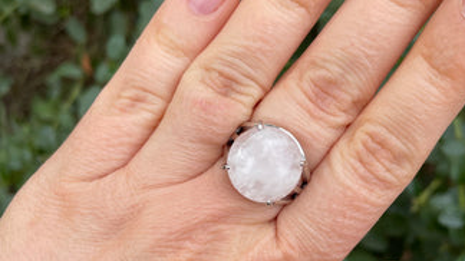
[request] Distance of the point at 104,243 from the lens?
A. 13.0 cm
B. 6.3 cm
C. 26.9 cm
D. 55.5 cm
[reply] C.
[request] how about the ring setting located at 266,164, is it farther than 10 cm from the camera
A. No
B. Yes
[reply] B.
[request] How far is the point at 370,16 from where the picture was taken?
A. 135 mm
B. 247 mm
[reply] B.
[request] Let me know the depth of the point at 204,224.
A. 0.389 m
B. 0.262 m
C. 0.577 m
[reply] B.
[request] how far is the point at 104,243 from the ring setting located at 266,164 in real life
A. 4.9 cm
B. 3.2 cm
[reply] A.
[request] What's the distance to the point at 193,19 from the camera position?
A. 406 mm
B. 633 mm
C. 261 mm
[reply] C.
